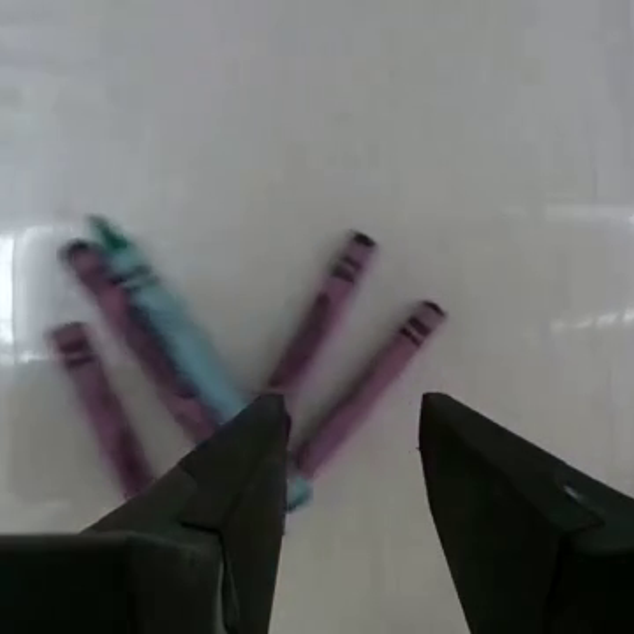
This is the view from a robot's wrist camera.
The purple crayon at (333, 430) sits 166 mm from the camera.
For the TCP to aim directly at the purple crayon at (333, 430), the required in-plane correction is 1 mm to the left and 31 mm down.
